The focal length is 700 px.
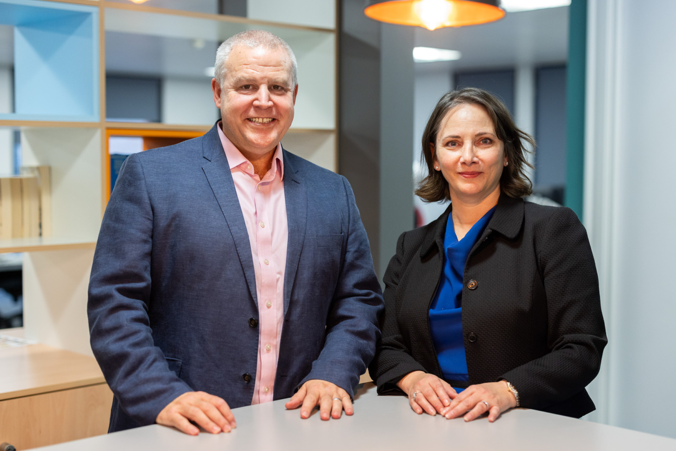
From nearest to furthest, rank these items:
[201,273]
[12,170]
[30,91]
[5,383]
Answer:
[201,273] < [5,383] < [30,91] < [12,170]

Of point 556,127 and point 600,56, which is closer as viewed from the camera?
point 600,56

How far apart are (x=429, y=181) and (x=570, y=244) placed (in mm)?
483

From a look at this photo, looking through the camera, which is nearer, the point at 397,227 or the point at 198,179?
the point at 198,179

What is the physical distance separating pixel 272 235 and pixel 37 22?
1.88m

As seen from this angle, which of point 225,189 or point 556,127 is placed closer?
point 225,189

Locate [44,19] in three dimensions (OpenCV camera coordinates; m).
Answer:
(-1.23, -0.86, 2.94)

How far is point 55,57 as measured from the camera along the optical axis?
9.74 feet

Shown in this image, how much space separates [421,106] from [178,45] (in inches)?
195

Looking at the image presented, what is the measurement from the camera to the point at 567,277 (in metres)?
1.64

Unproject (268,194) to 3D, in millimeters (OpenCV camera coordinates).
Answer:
(-180, -79, 1814)

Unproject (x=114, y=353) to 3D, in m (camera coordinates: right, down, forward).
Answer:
(-0.49, 0.28, 1.53)

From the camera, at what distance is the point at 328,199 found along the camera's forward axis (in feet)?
6.22

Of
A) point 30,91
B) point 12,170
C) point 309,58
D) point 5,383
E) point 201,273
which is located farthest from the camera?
point 12,170

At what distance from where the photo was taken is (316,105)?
373 cm

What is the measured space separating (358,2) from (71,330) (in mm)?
2077

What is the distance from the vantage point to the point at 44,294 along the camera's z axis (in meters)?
3.18

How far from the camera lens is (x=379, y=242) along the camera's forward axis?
3493mm

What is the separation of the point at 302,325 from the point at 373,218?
1.80 m

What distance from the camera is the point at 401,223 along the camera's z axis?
3.58 metres

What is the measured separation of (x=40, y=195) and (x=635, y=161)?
2.56 meters

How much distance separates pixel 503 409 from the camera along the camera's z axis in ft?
4.99

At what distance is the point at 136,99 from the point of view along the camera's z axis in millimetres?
13499
